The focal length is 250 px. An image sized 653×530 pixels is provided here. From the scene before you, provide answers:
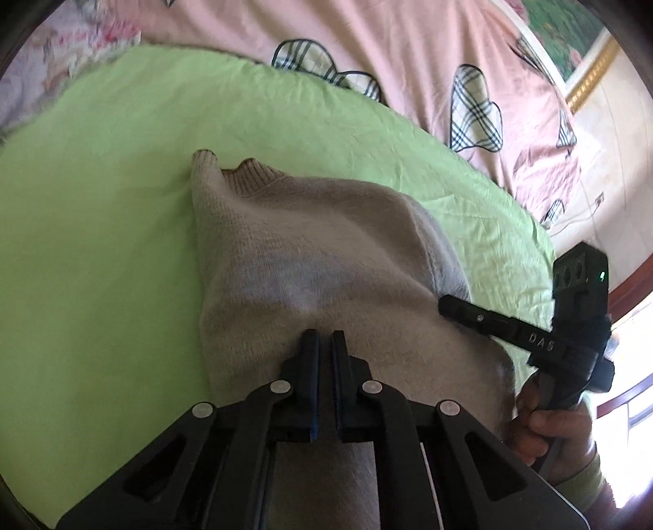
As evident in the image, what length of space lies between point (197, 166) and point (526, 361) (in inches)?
17.67

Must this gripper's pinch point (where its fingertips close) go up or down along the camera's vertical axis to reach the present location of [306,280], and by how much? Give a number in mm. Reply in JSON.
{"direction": "up", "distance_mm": 32}

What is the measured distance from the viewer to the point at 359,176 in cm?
26.2

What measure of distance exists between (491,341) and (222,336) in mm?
201

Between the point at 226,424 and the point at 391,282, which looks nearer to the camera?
the point at 226,424

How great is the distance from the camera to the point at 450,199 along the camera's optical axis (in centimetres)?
36.8

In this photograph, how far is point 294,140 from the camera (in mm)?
238

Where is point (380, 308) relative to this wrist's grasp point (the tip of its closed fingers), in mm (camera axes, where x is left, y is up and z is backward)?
(-34, 15, -13)

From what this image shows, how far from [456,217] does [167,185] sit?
1.279 feet

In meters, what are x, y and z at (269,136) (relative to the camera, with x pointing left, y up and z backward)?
(0.052, 0.139, -0.222)

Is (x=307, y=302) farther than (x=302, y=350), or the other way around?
(x=307, y=302)

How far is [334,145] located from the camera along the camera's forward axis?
10.49 inches

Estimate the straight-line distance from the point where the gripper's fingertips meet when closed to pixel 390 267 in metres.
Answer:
0.07

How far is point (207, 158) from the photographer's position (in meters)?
0.16

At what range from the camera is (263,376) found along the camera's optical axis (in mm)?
99

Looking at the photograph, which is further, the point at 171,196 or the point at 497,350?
the point at 497,350

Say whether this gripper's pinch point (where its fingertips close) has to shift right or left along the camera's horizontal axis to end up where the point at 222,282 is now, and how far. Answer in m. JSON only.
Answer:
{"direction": "left", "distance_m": 0.048}

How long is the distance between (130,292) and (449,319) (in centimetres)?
21.7

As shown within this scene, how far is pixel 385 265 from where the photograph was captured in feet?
0.51

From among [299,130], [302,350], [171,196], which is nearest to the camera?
[302,350]

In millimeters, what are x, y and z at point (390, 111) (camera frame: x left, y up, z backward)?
(-118, 280, -357)

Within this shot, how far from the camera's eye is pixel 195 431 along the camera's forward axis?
0.05 metres

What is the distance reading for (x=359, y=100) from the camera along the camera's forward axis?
0.33 metres

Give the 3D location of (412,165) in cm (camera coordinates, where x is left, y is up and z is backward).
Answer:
(-13.7, 16.7, -34.2)

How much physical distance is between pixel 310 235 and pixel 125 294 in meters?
0.11

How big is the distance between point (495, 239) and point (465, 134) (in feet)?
0.75

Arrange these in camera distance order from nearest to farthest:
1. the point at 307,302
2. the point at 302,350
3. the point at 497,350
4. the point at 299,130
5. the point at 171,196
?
the point at 302,350
the point at 307,302
the point at 171,196
the point at 497,350
the point at 299,130
